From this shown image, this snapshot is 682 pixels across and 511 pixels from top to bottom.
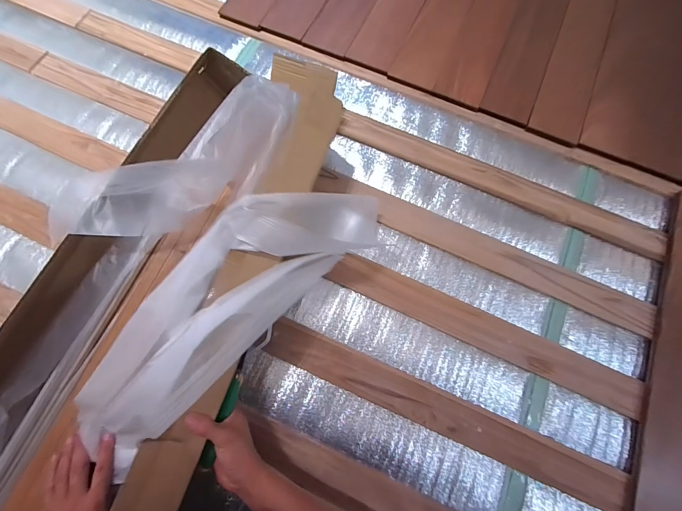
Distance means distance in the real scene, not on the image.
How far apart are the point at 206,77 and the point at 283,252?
46.2cm

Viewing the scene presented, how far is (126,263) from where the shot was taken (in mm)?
538

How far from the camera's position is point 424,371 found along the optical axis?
0.640m

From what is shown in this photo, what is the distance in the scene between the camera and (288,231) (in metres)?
0.535

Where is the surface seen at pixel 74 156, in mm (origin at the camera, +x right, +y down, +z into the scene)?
(-666, -248, 763)

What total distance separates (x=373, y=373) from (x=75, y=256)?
604 mm

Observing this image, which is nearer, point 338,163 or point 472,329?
point 472,329

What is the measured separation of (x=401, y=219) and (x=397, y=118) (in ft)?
0.924

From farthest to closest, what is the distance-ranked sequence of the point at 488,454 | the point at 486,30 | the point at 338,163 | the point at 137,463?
the point at 486,30 > the point at 338,163 > the point at 488,454 > the point at 137,463

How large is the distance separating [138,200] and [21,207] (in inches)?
18.78

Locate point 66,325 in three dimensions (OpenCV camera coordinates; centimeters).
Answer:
(-45.3, 11.5, 50.4)

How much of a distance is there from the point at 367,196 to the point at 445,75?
0.437m

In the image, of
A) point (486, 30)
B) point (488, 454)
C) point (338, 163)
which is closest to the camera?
point (488, 454)

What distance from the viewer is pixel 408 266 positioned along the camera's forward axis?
0.709 meters

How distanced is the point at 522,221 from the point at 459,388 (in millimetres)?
412

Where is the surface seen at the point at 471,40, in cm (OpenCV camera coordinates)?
(36.4, -59.8, 85.0)

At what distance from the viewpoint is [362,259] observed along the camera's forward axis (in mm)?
696

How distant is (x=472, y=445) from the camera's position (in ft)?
1.952

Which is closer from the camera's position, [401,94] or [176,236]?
[176,236]

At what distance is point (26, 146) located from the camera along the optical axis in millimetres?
761

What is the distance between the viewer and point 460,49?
84.5 cm

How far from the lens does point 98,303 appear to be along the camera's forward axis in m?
0.515

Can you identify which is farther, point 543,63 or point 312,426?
point 543,63
